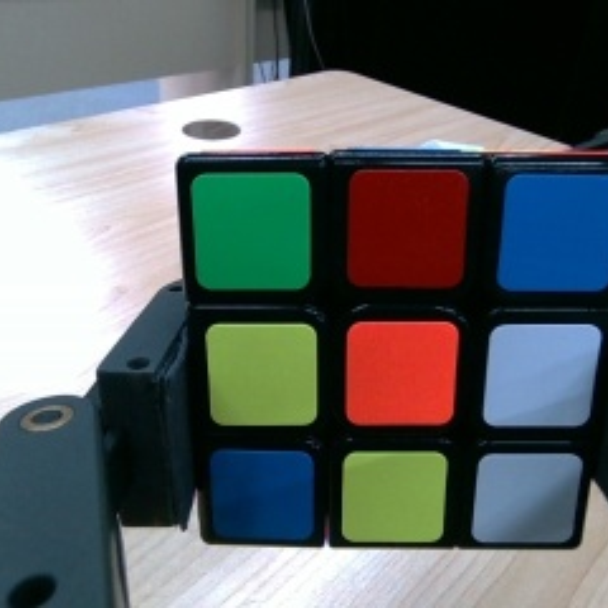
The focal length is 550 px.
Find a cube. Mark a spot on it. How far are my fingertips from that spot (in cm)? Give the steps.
Where the fingertips would meet: at (370, 340), depth ≈ 11.4 cm
Cube: at (401, 348), depth ≈ 8.1 cm
Ahead = object depth - fingertip depth = 8.1 - 11.4 = -3.3 cm
Right of the fingertips ≈ 0.2 cm
Down from the fingertips ≈ -0.1 cm
Distance = sqrt(ahead^2 + right^2 + down^2) = sqrt((-3.3)^2 + 0.2^2 + (-0.1)^2) = 3.3 cm
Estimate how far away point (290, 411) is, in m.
0.084
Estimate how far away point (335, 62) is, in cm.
135.1
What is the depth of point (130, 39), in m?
1.607
